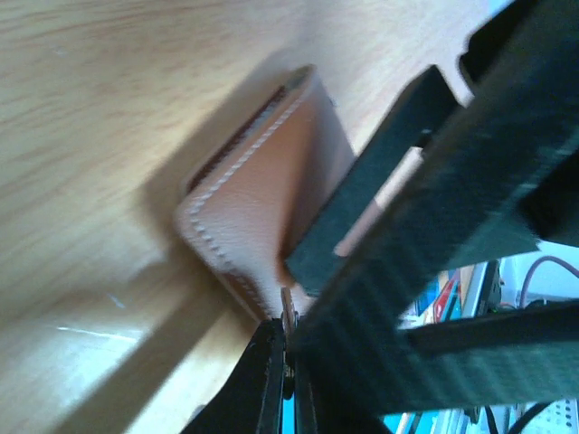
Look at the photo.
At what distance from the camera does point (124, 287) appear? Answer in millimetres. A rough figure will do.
82

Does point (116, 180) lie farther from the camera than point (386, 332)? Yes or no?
yes

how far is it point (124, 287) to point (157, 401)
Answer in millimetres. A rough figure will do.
32

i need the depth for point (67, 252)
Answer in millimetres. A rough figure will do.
72

